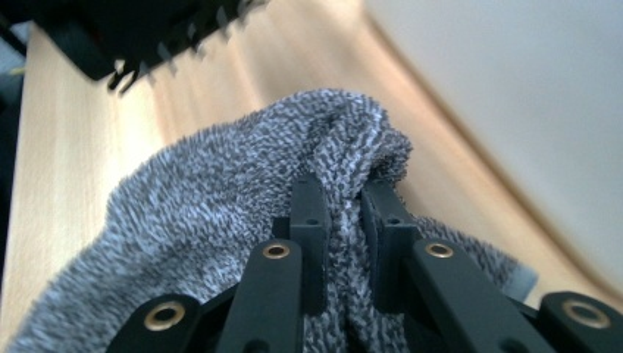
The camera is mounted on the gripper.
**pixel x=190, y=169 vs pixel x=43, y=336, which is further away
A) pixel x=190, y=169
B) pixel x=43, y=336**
A

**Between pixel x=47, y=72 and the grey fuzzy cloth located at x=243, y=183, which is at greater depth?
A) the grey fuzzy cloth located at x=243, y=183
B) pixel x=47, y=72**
B

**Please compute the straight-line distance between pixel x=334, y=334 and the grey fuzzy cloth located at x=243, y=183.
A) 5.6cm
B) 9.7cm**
A

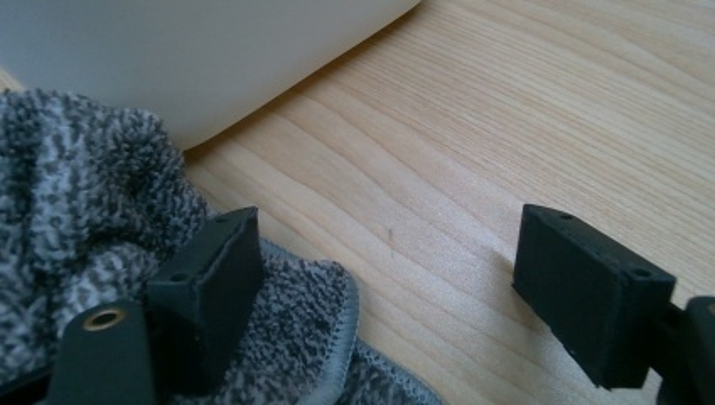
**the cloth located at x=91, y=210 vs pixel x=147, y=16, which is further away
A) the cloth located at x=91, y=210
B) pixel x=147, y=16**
B

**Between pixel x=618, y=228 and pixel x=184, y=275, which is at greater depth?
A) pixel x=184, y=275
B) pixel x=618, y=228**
B

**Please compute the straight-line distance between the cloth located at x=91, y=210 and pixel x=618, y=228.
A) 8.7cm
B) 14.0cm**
B

